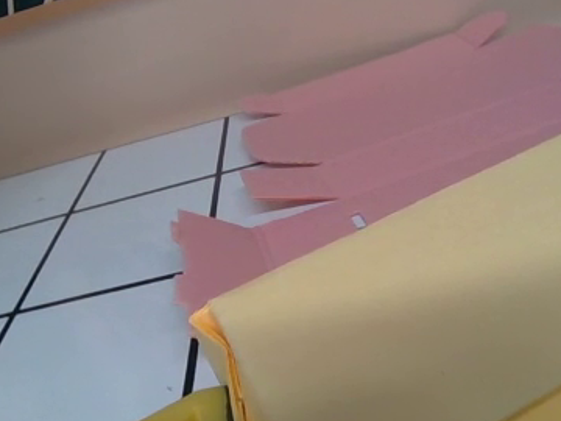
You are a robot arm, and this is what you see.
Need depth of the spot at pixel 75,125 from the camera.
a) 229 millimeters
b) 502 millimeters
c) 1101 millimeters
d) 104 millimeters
b
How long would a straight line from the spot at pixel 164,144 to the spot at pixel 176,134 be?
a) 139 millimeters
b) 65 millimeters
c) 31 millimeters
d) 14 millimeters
d
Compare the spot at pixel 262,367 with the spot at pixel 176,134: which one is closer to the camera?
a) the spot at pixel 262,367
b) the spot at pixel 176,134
a
